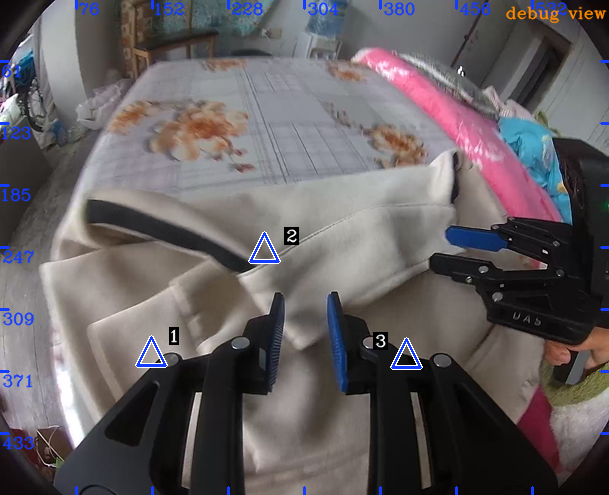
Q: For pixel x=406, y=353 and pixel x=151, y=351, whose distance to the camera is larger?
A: Pixel x=406, y=353.
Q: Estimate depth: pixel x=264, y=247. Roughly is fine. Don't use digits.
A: Six inches.
